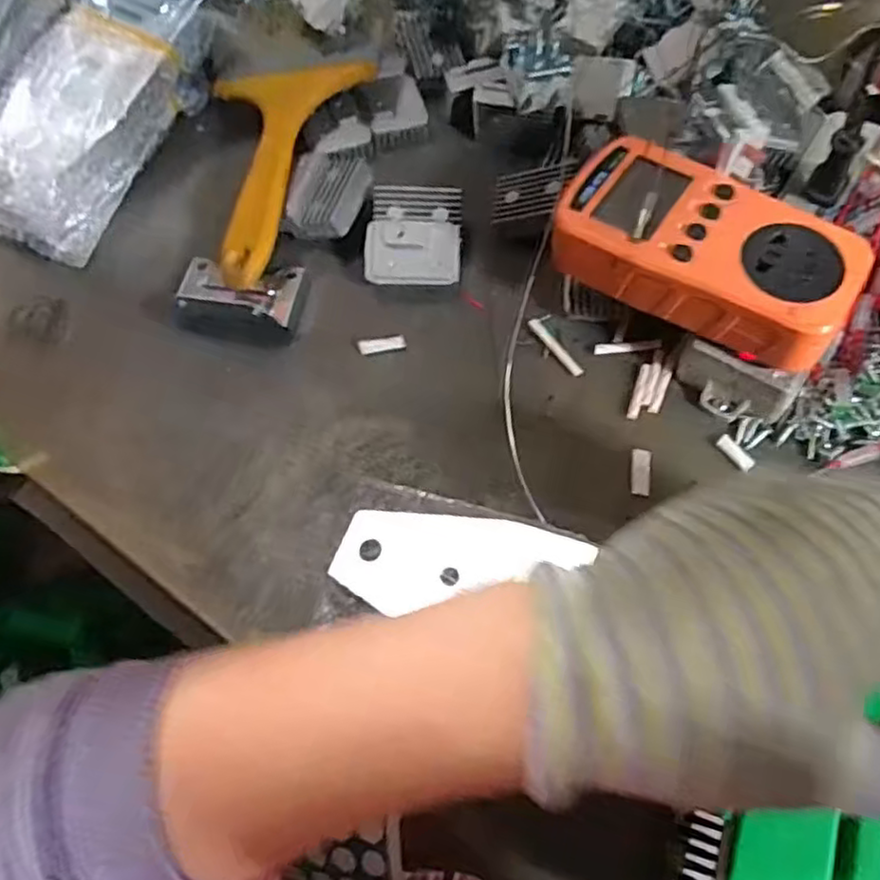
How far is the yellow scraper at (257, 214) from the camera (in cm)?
35.7
